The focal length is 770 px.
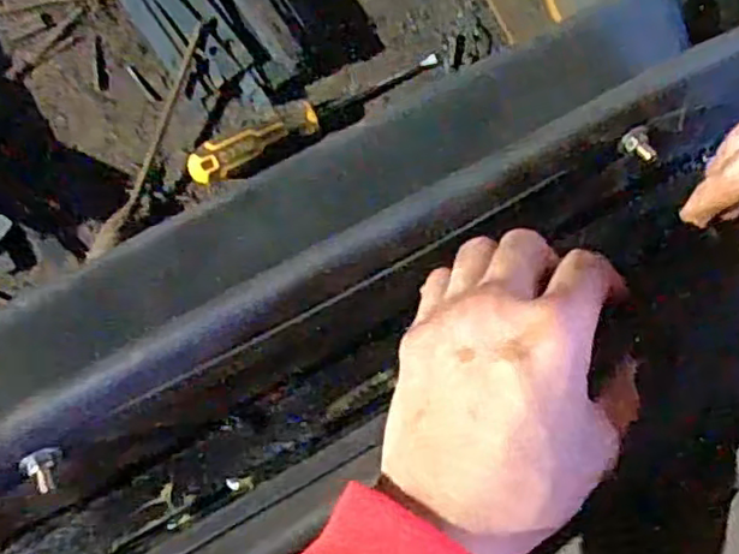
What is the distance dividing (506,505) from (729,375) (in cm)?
18.2

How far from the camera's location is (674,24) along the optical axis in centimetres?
40.7

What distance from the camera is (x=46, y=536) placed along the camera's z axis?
0.35m

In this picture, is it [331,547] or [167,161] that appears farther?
[167,161]

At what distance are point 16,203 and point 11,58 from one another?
0.385ft

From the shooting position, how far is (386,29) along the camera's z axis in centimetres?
65.1

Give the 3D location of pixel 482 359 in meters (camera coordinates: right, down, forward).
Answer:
(0.038, 0.028, 0.259)

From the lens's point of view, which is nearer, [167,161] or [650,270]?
[650,270]

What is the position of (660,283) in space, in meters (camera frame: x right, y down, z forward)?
(0.147, 0.003, 0.388)

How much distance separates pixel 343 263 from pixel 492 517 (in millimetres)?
125

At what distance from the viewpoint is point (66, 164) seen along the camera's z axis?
60.3 cm

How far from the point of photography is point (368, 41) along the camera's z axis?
2.129 feet

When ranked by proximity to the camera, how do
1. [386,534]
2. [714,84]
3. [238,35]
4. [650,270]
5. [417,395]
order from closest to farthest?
[386,534], [417,395], [714,84], [650,270], [238,35]

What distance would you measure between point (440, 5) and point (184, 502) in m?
0.47

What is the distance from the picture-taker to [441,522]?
9.63 inches

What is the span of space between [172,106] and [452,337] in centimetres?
42.1

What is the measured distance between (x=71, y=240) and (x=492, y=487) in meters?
0.46

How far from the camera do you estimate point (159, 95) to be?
0.62 metres

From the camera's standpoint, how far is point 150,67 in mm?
620

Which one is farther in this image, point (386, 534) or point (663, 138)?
point (663, 138)

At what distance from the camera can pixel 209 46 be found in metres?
0.61

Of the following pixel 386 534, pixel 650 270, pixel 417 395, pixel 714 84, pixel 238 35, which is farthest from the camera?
pixel 238 35

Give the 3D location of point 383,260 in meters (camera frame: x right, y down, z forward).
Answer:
(0.006, -0.007, 0.332)
